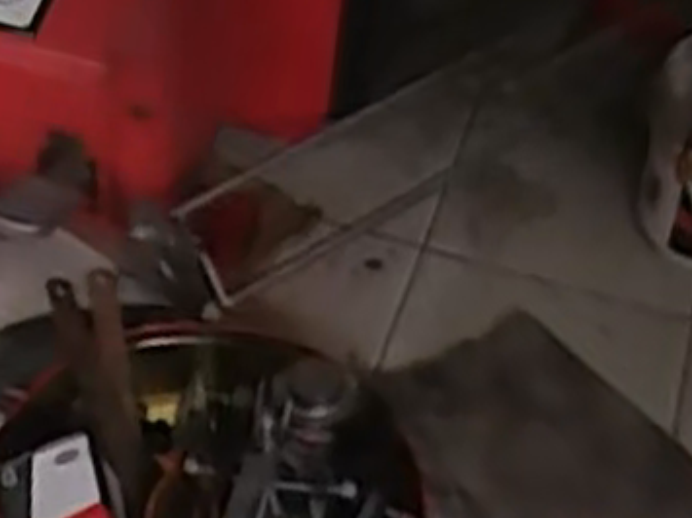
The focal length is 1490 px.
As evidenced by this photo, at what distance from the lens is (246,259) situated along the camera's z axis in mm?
1060

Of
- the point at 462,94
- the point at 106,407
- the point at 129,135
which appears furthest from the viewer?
the point at 462,94

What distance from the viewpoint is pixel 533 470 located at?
0.948 metres

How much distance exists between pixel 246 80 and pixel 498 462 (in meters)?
0.394

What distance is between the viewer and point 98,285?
3.111 ft

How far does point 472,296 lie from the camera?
1.098 m

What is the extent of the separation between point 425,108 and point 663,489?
12.87 inches

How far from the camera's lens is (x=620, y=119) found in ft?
3.671

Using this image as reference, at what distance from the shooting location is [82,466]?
31.98 inches

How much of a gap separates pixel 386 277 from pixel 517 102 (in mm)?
161

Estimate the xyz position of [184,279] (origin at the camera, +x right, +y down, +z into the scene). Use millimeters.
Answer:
(-106, 14, 977)

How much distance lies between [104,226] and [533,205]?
0.321 m

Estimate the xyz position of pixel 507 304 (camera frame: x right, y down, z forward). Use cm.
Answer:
(11.7, 3.3, 109.8)

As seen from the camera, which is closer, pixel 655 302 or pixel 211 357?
pixel 211 357

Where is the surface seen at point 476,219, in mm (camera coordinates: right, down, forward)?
(97, -30, 1131)

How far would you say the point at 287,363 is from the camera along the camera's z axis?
3.021ft

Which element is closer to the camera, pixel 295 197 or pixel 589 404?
pixel 589 404

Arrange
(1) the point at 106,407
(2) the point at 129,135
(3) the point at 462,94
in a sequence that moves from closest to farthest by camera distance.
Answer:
1. (1) the point at 106,407
2. (2) the point at 129,135
3. (3) the point at 462,94

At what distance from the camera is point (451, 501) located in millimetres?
921

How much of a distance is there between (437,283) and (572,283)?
0.101m

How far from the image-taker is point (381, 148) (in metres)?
1.111

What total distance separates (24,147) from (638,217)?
0.449m
